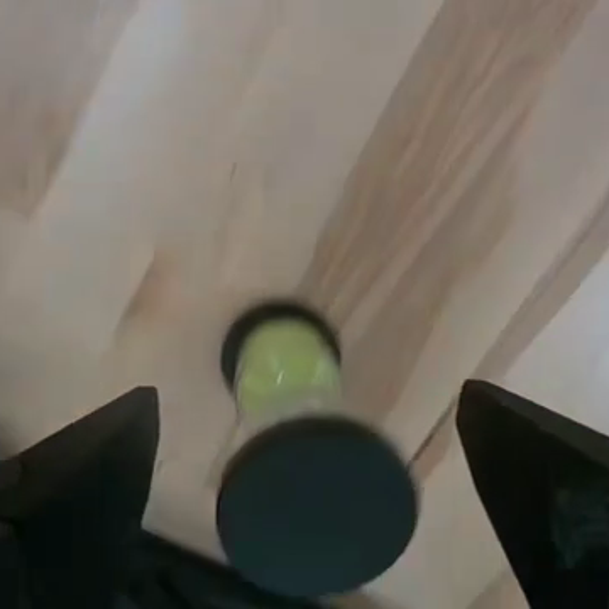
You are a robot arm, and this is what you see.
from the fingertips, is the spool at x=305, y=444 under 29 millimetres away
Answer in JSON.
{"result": true}
